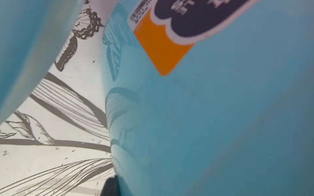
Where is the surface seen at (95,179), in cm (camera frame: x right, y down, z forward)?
(-6.6, 7.8, 23.7)

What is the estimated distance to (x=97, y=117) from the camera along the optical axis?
0.740ft

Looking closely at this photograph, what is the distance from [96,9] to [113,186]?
16.4cm

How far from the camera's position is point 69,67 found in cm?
20.1

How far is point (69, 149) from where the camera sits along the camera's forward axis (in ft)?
0.710

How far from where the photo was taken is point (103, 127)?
0.231m

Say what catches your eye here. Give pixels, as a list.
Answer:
- stickered outer wall (217,95)

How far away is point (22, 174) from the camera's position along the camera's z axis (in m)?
0.198

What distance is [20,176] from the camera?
0.198m

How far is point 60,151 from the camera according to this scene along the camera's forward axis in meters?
0.212

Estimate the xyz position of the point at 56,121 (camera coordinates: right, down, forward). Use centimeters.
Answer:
(-9.6, 2.1, 20.5)

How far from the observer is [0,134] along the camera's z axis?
7.17 inches
